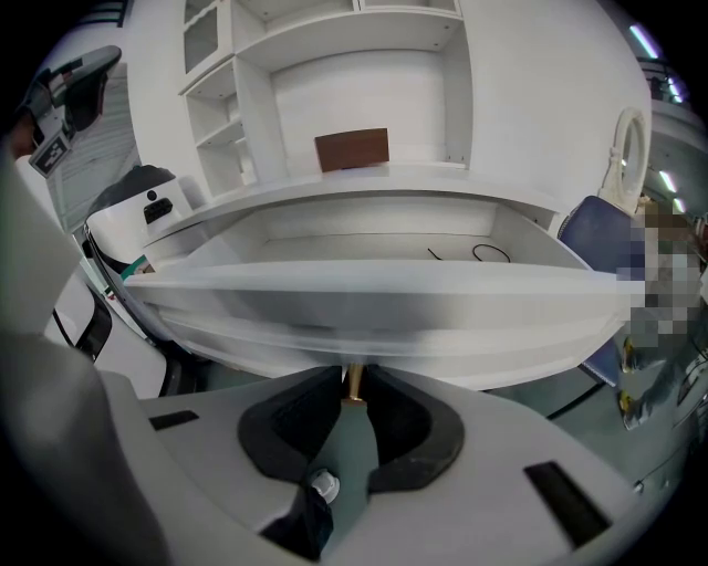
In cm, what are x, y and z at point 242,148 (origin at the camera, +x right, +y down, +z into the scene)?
(-53.1, -63.7, 56.8)

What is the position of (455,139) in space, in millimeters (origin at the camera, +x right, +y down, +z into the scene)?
(348, -504, 423)

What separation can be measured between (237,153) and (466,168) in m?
0.966

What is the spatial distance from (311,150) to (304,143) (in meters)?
0.045

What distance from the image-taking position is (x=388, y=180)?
0.164 m

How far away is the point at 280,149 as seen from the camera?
0.553 m

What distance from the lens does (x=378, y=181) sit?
166 millimetres

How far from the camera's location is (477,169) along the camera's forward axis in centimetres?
38.2

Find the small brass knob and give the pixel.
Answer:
(355, 379)

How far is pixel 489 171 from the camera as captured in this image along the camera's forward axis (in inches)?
14.84

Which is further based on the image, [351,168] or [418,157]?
[418,157]

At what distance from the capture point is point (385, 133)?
358 millimetres

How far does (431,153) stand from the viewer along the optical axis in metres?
0.533

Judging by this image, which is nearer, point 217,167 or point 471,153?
point 471,153

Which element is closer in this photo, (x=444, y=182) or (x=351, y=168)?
(x=444, y=182)

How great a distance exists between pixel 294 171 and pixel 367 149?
430 millimetres

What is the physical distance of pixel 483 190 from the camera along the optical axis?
147 mm

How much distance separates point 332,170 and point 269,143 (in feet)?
1.155
